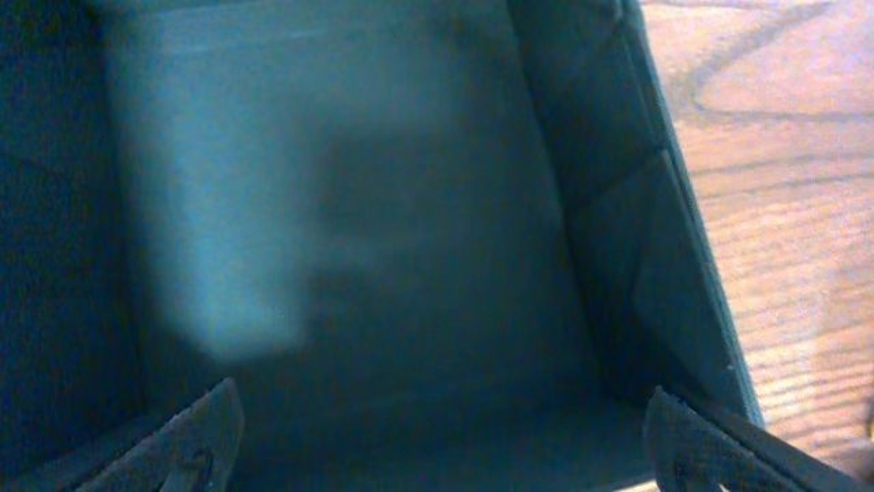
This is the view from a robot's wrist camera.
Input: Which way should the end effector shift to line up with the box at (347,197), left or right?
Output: left
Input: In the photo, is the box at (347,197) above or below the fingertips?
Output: above
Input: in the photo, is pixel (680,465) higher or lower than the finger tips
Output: lower
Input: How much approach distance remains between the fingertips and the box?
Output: approximately 10.1 cm
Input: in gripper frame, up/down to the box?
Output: 1.0 cm up
